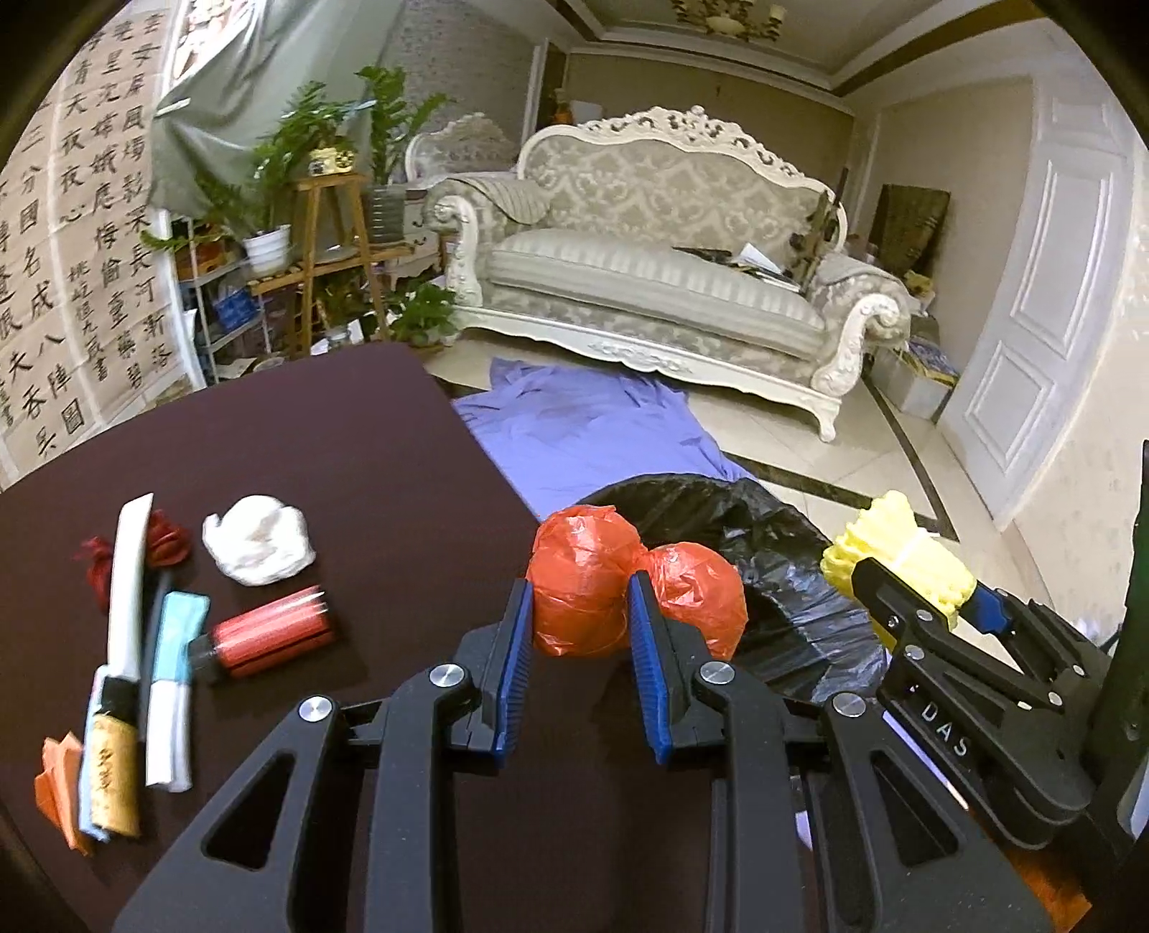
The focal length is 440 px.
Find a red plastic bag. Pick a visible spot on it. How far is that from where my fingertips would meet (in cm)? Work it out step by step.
Where the fingertips would meet: at (579, 599), depth ≈ 13.1 cm
Red plastic bag: at (584, 555), depth ≈ 11.7 cm
Forward = object depth − fingertip depth = 11.7 − 13.1 = -1.4 cm
Right of the fingertips ≈ 0.1 cm
Down from the fingertips ≈ -1.6 cm
Total distance = √(forward² + right² + down²) = √((-1.4)² + 0.1² + (-1.6)²) = 2.1 cm
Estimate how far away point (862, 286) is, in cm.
118.7
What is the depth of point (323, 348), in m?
1.275
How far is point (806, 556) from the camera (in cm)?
34.0
